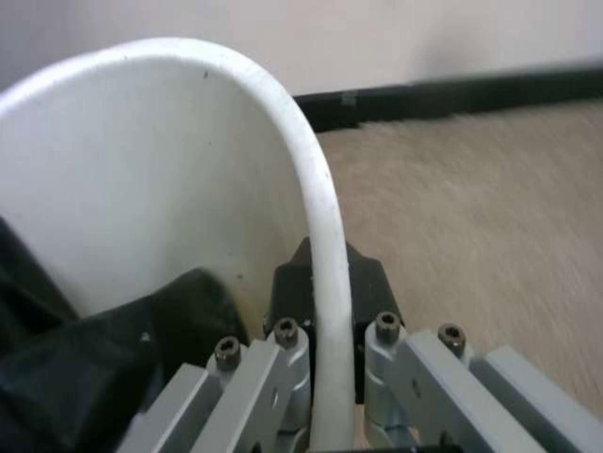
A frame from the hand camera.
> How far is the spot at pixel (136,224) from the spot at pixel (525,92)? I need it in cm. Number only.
52.1
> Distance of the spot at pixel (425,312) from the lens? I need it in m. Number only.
0.353
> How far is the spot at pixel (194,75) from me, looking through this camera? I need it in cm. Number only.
14.8
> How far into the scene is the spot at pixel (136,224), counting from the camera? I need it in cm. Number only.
19.5
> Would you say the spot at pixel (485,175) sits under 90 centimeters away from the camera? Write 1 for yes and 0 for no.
1
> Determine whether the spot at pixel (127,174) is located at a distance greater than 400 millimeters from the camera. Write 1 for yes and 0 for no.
0
